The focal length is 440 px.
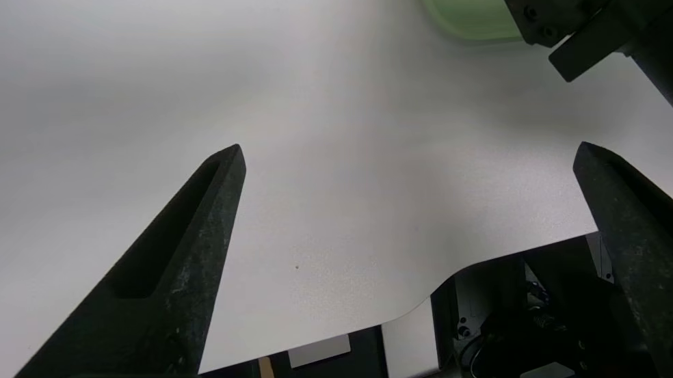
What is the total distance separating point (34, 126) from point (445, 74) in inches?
8.52

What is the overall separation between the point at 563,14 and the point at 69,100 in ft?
0.748

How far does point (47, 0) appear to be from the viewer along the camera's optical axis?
21.2 centimetres

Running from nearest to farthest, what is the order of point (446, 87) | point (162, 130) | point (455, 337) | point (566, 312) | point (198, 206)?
point (198, 206)
point (162, 130)
point (446, 87)
point (566, 312)
point (455, 337)

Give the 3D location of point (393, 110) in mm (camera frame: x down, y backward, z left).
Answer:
(-46, -255, -34)

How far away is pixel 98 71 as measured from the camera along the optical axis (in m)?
0.222

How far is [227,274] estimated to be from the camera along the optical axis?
0.846ft

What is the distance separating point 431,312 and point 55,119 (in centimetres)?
32.3

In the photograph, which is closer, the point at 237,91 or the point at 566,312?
the point at 237,91

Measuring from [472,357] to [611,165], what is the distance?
38.6 centimetres

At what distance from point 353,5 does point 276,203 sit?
0.118 metres

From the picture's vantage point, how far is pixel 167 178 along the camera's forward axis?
24.0 centimetres

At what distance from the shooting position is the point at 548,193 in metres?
0.289

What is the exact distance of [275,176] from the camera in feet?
0.822

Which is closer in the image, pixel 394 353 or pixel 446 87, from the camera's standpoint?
pixel 446 87

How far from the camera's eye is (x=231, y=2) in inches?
8.90

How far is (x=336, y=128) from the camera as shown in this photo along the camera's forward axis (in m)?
0.251

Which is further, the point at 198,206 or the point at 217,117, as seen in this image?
the point at 217,117

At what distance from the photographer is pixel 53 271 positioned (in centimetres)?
23.9

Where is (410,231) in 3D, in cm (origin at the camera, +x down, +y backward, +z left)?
(2.6, -27.5, -4.7)

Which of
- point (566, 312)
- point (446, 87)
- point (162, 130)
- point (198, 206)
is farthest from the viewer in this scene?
point (566, 312)

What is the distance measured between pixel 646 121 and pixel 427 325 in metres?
0.246

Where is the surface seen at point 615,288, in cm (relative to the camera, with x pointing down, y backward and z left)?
(8.3, -35.2, -23.2)
